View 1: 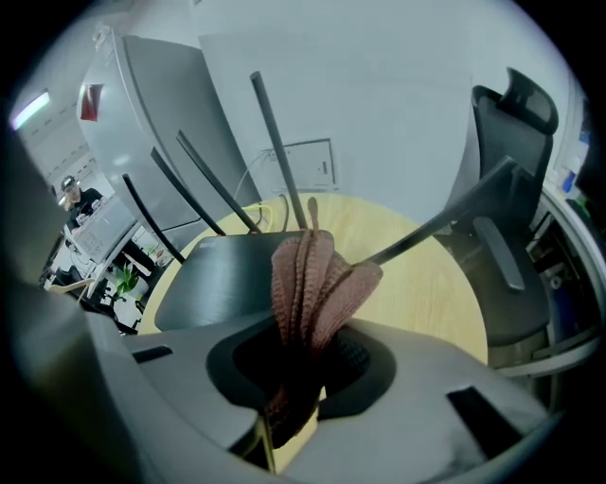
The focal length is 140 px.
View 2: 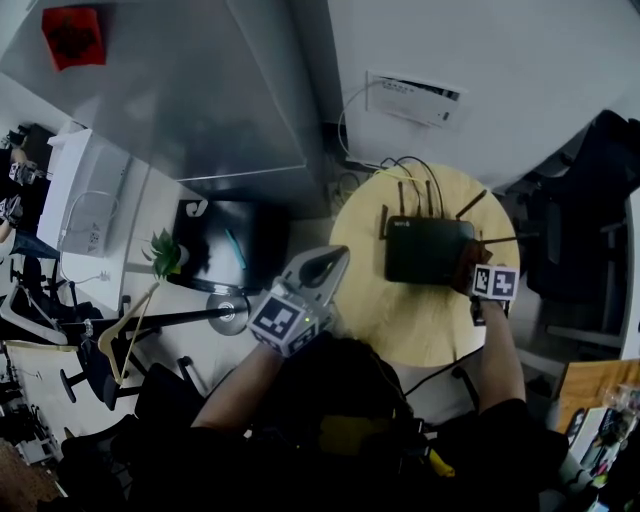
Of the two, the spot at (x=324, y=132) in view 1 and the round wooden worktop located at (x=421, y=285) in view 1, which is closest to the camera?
The spot at (x=324, y=132) in view 1 and the round wooden worktop located at (x=421, y=285) in view 1 differ in depth, and the closer of them is the round wooden worktop located at (x=421, y=285) in view 1.
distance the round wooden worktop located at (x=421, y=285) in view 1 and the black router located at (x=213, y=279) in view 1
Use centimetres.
The round wooden worktop located at (x=421, y=285) in view 1 and the black router located at (x=213, y=279) in view 1 sit about 28.0 cm from each other.
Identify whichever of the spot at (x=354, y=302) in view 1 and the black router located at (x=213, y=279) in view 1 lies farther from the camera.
Seen from the camera, of the spot at (x=354, y=302) in view 1 and the black router located at (x=213, y=279) in view 1 the further one is the black router located at (x=213, y=279) in view 1.
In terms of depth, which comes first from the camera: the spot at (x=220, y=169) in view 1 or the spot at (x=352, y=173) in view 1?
Of the spot at (x=220, y=169) in view 1 and the spot at (x=352, y=173) in view 1, the camera is closer to the spot at (x=352, y=173) in view 1.
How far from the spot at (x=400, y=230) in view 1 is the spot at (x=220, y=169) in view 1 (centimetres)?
The real-world distance between the spot at (x=220, y=169) in view 1 and the spot at (x=400, y=230) in view 1 is approximately 78.5 cm.
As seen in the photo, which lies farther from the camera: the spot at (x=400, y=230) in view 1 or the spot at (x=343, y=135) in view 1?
Of the spot at (x=400, y=230) in view 1 and the spot at (x=343, y=135) in view 1, the more distant from the viewpoint is the spot at (x=343, y=135) in view 1.
